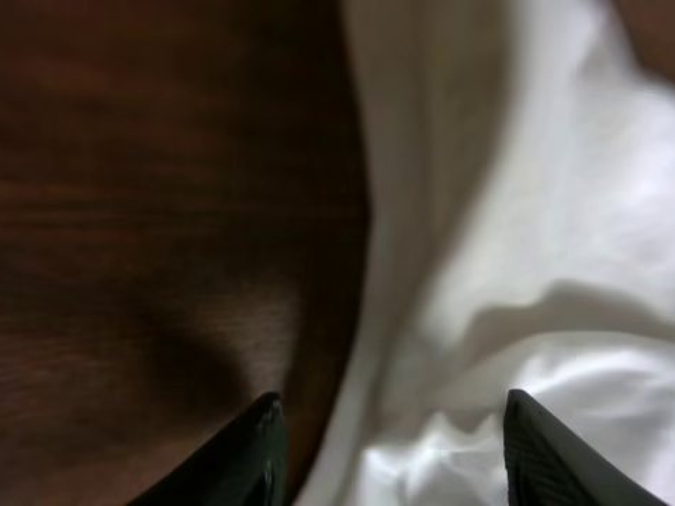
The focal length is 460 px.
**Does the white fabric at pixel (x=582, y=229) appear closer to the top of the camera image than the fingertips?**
yes

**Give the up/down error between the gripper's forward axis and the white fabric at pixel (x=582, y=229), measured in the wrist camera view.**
up: 0.013 meters

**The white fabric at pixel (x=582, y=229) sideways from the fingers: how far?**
right: 0.061 meters

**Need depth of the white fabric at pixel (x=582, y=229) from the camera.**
about 0.150 meters

